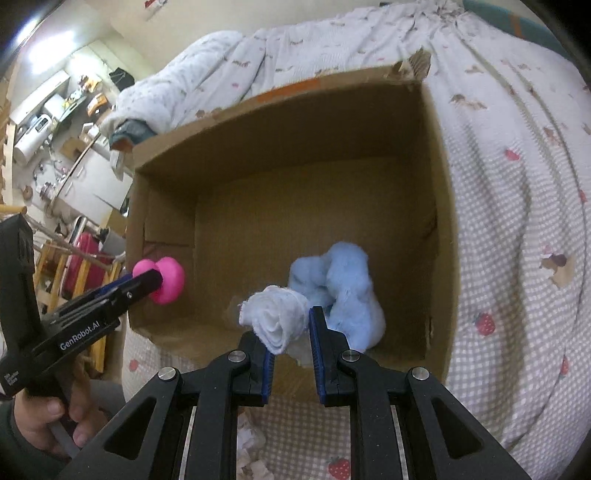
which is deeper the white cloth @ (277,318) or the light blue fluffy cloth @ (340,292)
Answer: The light blue fluffy cloth
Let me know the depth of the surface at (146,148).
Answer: 212 mm
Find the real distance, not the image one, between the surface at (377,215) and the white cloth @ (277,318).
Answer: 143 mm
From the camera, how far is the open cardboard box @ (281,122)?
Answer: 147 mm
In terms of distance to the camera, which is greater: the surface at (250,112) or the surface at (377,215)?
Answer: The surface at (377,215)
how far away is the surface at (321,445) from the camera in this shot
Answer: 152 mm
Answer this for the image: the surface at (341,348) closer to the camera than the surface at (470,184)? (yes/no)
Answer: Yes
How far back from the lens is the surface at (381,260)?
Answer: 189 mm
